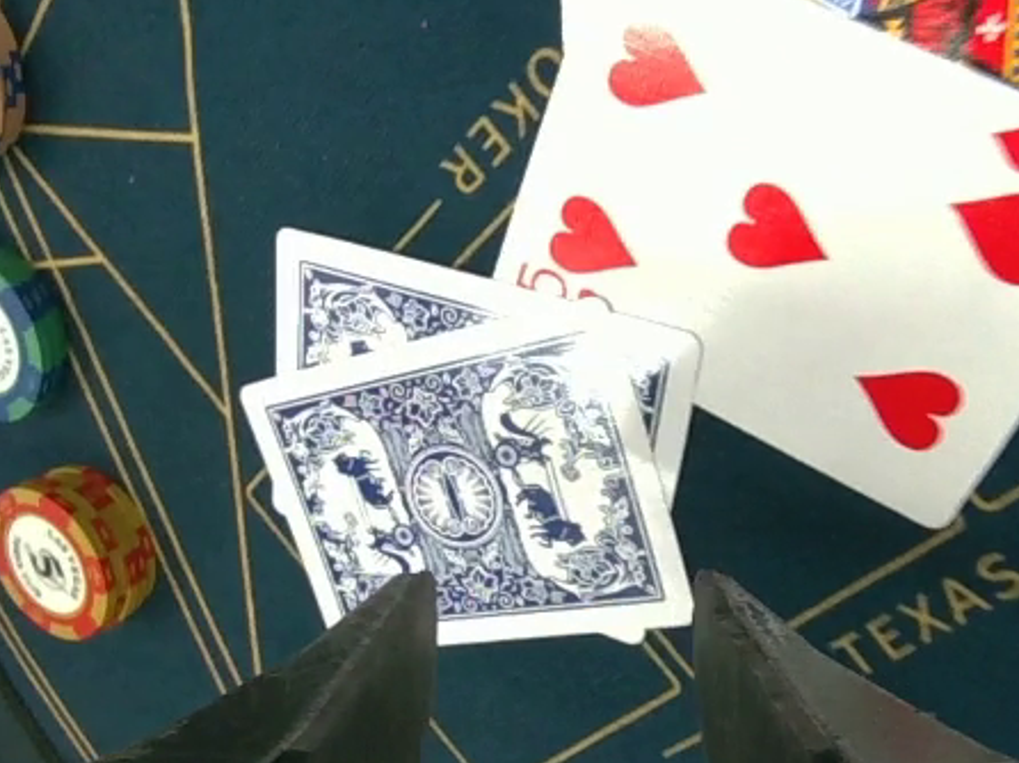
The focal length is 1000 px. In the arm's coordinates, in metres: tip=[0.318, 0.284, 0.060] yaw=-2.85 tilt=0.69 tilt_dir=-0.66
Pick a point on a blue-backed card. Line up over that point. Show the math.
Blue-backed card: pixel (458, 444)
Where the gripper would land: (653, 562)
Error right in the image ≈ -0.040 m
Error up in the image ≈ 0.019 m
Image right, in the arm's axes = (cos(yaw), sin(yaw)) = (cos(-2.85), sin(-2.85)) = (-0.958, -0.287)
Image up, in the arm's axes = (-sin(yaw), cos(yaw)) = (0.287, -0.958)
Move = error right · image right + error up · image up = -0.040 · (-0.958, -0.287) + 0.019 · (0.287, -0.958) = (0.044, -0.007) m
Target = tip + move = (0.318, 0.284) + (0.044, -0.007) = (0.362, 0.277) m
Length of the move = √(0.044² + (-0.007)²) = 0.045 m
Lined up to begin with (within 0.02 m)? 0.045 ≥ 0.02, so no
